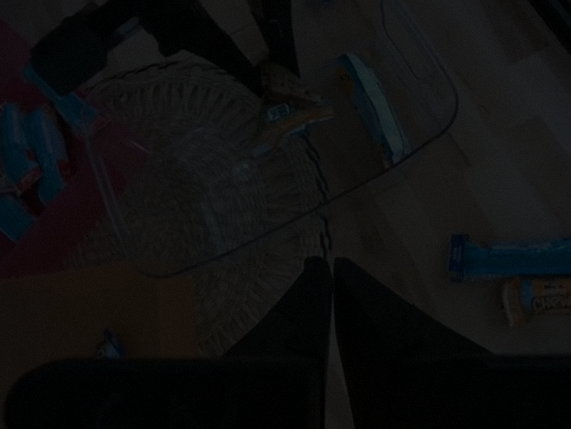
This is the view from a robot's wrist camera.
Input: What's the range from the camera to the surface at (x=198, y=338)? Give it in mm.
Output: The surface at (x=198, y=338) appears at a camera distance of 364 mm.
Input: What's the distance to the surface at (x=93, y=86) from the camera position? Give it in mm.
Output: The range from the camera to the surface at (x=93, y=86) is 454 mm.
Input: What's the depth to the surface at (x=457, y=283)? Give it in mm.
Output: Relative to the camera, the surface at (x=457, y=283) sits at a depth of 323 mm.
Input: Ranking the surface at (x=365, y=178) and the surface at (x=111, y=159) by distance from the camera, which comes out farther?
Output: Of the surface at (x=365, y=178) and the surface at (x=111, y=159), the more remote from the camera is the surface at (x=111, y=159).
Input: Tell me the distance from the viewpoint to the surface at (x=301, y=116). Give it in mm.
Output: Judging by eye, the surface at (x=301, y=116) is 187 mm from the camera.
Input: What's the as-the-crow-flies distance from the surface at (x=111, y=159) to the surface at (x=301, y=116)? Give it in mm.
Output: The distance separating the surface at (x=111, y=159) and the surface at (x=301, y=116) is roughly 300 mm.
